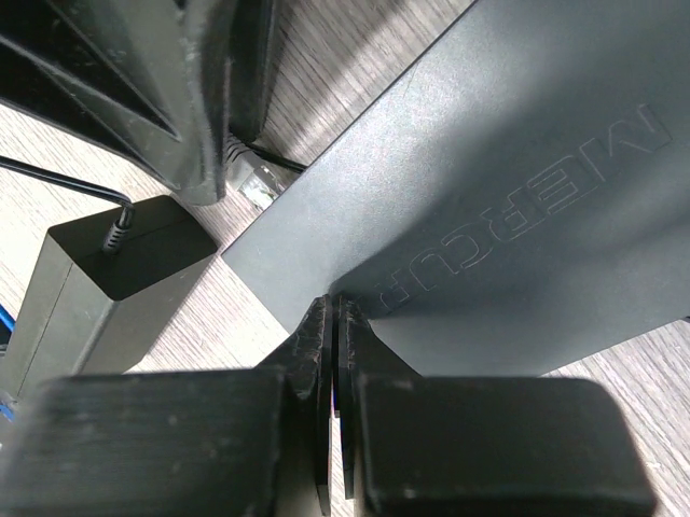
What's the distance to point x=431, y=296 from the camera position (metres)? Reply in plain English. I'd say 0.137 m.
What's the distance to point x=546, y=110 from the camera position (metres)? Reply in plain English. I'd say 0.106 m.
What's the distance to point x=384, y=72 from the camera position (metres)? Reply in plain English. I'd say 0.140 m.
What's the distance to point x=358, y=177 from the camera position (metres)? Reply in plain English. I'd say 0.130 m.
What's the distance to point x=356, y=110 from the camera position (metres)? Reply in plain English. I'd say 0.149 m.
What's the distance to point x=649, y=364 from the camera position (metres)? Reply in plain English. I'd say 0.147 m.
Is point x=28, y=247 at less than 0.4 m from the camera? Yes.
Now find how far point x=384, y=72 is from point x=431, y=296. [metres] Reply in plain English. It's about 0.076 m.
